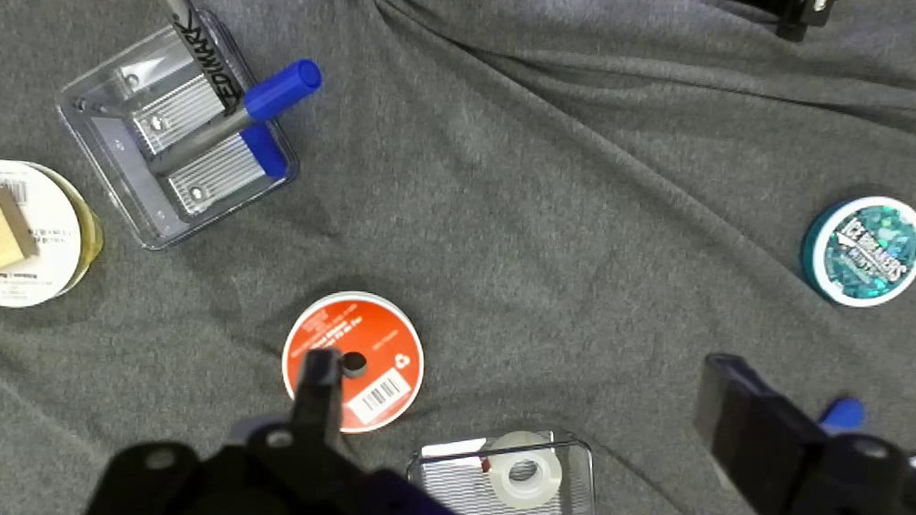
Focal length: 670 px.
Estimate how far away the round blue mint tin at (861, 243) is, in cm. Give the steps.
Physical size ≈ 7.9 cm
Opposite edges: (851, 200), (877, 304)
Size in the image = √((877 - 851)² + (304 - 200)²) = 107 px
Depth = focal length · physical size / size in the image = 670 · 7.9 / 107 = 49.5 cm
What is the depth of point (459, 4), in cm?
43.7
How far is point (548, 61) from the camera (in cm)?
45.7
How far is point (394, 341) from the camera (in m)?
0.475
